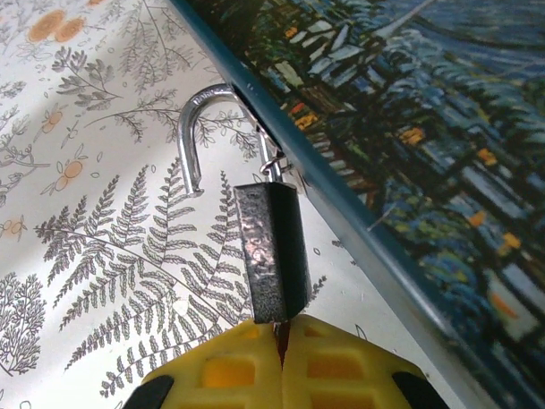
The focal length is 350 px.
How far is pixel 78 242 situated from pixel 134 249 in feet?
0.119

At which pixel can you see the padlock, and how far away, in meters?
(274, 248), 0.075 meters

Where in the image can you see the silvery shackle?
(188, 135)

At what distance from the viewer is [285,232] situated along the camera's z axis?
78 millimetres

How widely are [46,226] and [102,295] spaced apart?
6.3cm

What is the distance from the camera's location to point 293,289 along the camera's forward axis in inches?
3.03

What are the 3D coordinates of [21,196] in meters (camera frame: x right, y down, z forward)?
(-0.148, -0.005, 0.206)

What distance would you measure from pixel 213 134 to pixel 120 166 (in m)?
0.055

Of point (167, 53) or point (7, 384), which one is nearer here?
point (7, 384)

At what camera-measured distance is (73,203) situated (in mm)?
186

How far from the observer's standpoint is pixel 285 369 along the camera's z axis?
6.6cm

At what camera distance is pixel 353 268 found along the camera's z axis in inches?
4.74

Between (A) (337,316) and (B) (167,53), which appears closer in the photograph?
(A) (337,316)

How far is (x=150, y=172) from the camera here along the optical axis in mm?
177

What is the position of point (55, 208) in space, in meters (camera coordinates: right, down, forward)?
(-0.118, 0.002, 0.190)

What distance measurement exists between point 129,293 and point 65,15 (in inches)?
11.10

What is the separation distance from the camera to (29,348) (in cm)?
15.2

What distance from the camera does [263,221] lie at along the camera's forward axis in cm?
7.5

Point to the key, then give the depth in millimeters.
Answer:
[282,338], 78 millimeters

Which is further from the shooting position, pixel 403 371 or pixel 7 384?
pixel 7 384
